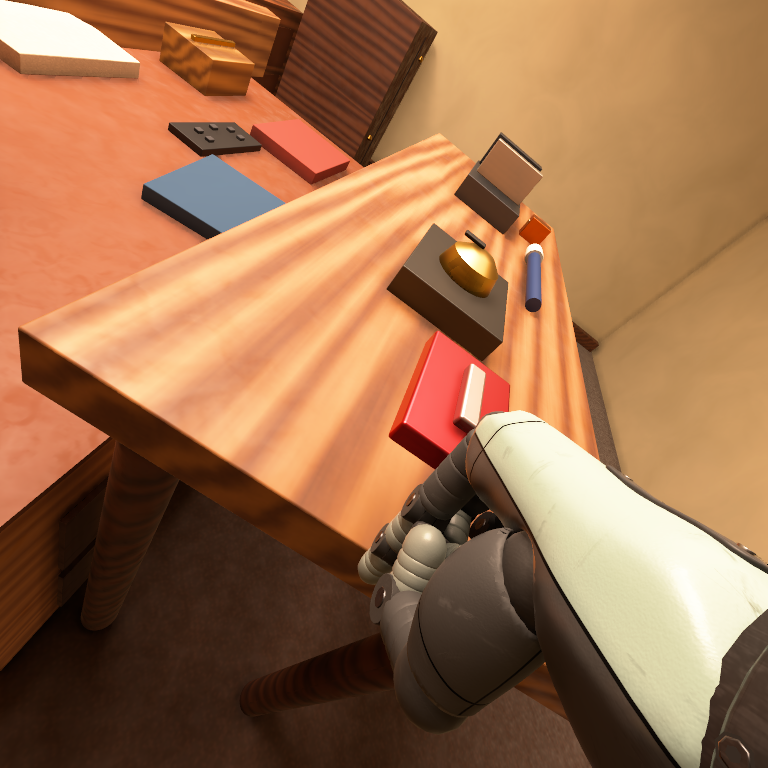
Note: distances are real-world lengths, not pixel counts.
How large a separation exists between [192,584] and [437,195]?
0.97 meters

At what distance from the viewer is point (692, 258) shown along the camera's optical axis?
283.3 cm

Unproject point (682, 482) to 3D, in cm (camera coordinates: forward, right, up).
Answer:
(195.6, 148.3, -48.9)

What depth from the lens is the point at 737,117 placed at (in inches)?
92.84

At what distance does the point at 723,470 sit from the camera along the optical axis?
182.1cm

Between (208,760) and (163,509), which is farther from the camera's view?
(208,760)

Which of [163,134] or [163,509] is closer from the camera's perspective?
[163,509]

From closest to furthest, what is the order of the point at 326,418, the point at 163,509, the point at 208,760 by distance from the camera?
the point at 326,418
the point at 163,509
the point at 208,760

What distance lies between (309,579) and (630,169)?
10.285 ft

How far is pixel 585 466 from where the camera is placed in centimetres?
9.8

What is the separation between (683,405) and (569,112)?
1978 millimetres

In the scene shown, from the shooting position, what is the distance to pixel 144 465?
12.54 inches

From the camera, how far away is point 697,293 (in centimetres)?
270.4

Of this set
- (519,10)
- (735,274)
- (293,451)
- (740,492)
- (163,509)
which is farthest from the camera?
(735,274)

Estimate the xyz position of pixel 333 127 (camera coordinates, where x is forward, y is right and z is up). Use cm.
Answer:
(248.4, -31.8, 161.8)

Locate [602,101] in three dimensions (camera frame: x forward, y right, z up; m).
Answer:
(2.486, 1.379, 1.783)

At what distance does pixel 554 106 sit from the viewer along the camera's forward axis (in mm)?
2565

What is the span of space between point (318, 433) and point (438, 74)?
319.7cm

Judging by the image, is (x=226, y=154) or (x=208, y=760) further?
(x=226, y=154)

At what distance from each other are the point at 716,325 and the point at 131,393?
3077mm

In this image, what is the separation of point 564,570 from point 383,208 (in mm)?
590

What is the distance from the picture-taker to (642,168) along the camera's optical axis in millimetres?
2621

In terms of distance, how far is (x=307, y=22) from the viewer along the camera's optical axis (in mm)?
2217
